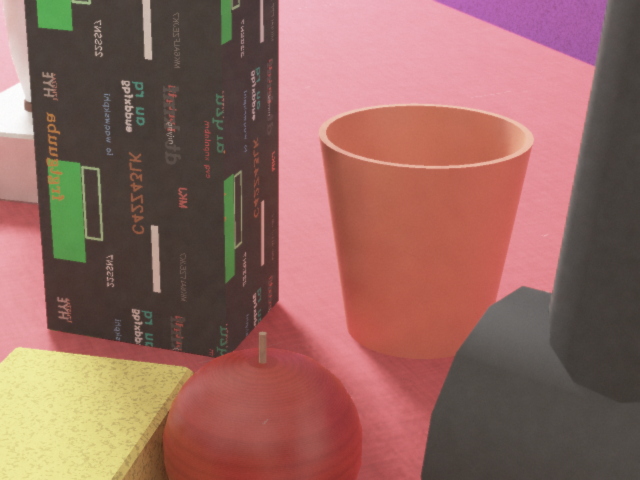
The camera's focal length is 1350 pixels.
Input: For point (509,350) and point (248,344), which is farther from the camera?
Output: point (248,344)
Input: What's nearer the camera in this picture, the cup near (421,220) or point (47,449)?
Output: point (47,449)
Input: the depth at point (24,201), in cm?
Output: 74.2
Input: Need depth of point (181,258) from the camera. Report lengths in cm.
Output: 56.1
